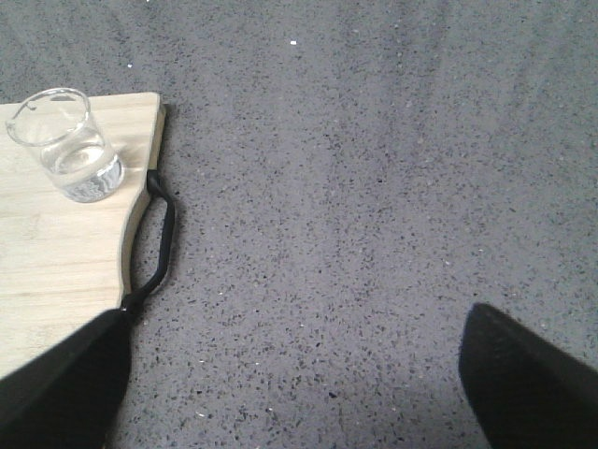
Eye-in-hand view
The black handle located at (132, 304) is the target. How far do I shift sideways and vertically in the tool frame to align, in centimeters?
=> left 9.9 cm / down 7.4 cm
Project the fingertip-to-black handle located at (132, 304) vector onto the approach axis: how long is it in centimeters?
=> 13.8 cm
